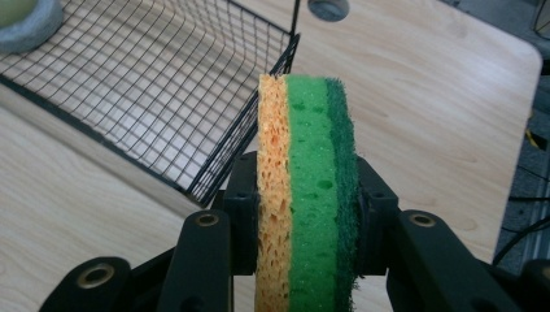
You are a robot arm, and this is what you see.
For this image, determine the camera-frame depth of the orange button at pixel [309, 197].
no orange button in this image

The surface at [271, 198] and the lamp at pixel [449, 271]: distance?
not visible

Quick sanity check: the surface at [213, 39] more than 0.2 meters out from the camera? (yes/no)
yes

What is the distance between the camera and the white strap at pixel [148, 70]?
not in this picture

